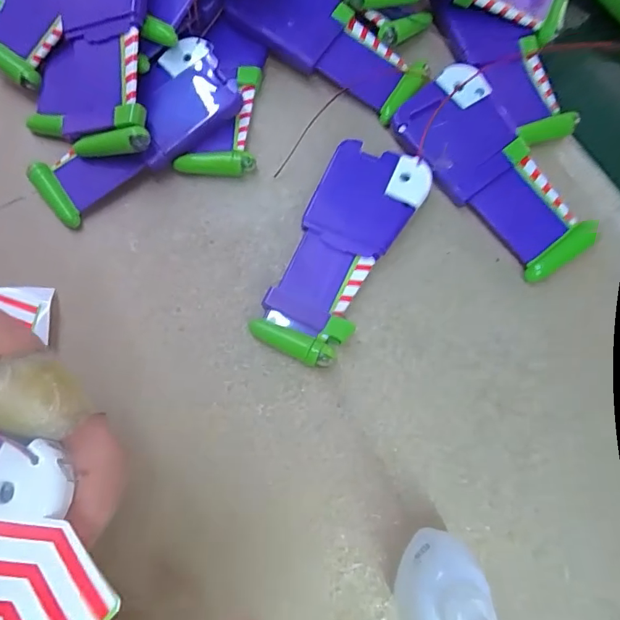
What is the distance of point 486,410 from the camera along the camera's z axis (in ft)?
0.736

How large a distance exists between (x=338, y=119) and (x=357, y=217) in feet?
0.200

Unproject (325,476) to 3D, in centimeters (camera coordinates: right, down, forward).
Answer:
(0.7, 7.6, 21.6)

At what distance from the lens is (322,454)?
0.219m

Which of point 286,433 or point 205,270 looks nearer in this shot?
point 286,433

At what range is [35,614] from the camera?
0.114m

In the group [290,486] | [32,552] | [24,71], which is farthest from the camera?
[24,71]

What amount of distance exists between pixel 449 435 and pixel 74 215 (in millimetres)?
222

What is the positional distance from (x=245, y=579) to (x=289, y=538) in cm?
2.4

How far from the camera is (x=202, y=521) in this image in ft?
0.693

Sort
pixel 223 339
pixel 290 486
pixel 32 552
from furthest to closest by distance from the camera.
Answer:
pixel 223 339
pixel 290 486
pixel 32 552

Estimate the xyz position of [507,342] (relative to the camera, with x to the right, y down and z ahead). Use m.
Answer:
(0.097, 0.016, 0.234)

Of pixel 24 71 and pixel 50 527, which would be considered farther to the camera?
pixel 24 71

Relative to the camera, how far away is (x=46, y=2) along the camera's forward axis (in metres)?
0.271

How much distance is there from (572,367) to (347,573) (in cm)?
14.3

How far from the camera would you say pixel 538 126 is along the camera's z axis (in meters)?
0.263

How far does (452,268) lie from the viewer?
0.246 metres

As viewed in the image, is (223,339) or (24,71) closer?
(223,339)

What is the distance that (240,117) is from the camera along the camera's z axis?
0.867 feet

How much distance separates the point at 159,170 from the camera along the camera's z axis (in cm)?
26.3

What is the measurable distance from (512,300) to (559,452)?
0.245 ft

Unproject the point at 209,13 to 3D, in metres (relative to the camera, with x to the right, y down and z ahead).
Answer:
(-0.057, -0.167, 0.268)

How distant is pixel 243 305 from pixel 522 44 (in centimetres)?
22.0
